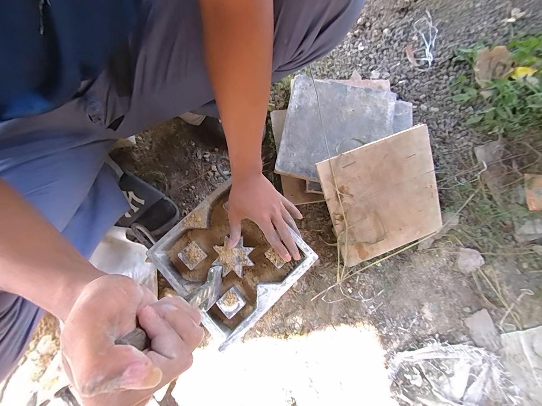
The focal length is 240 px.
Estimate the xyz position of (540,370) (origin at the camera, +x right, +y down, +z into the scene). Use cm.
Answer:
(57.5, 35.8, 50.2)

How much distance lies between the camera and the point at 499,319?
0.52 meters

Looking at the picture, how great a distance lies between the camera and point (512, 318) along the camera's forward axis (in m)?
0.52

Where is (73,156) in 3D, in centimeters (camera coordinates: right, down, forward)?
(-30.2, -7.1, 35.8)

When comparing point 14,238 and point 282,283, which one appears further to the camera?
point 282,283

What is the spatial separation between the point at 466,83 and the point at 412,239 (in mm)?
445

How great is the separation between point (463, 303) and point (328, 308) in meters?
0.30

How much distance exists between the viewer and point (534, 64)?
598 mm

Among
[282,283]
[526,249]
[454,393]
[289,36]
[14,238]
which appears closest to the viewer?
[14,238]

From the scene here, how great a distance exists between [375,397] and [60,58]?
72.8 cm

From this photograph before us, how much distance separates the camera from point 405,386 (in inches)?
19.32

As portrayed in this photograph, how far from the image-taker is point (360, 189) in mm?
497

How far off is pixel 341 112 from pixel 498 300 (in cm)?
55.4

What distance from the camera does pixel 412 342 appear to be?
52.2 cm

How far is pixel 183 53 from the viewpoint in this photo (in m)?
0.34

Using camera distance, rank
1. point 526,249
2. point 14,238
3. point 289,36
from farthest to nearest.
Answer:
1. point 526,249
2. point 289,36
3. point 14,238

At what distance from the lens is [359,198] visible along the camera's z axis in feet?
1.64

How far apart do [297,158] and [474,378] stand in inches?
23.52

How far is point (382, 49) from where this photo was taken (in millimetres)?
649

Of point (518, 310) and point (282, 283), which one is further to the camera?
point (518, 310)

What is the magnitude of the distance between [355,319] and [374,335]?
53 mm

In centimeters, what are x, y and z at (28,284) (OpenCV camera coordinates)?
(-19.0, 6.3, 18.4)

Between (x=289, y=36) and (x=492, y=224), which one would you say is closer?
(x=289, y=36)
